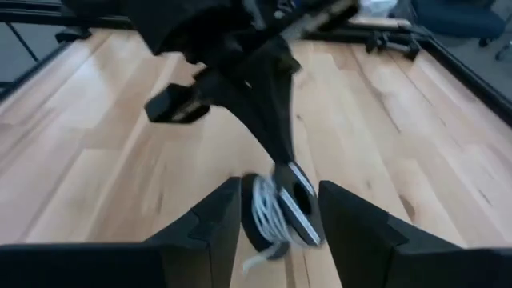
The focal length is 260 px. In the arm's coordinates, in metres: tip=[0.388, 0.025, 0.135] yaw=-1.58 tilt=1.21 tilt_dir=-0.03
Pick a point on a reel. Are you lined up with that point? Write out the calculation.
Reel: at (275, 212)
Spot straight below the gripper: below the image
Gap right in the image: about 0.004 m
Gap up in the image: about 0.027 m
Image right, in the arm's axes = (cos(yaw), sin(yaw)) = (cos(-1.58), sin(-1.58)) = (-0.009, -1.000)
Image up, in the arm's axes = (-sin(yaw), cos(yaw)) = (1.000, -0.009)
Move = gap right * image right + gap up * image up = 0.004 * (-0.009, -1.000) + 0.027 * (1.000, -0.009) = (0.027, -0.004) m
Goal = tip + move = (0.388, 0.025) + (0.027, -0.004) = (0.415, 0.021) m
Length of the move = sqrt(0.027^2 + (-0.004)^2) = 0.027 m
Lined up (within 0.02 m)? 0.027 >= 0.02, so no
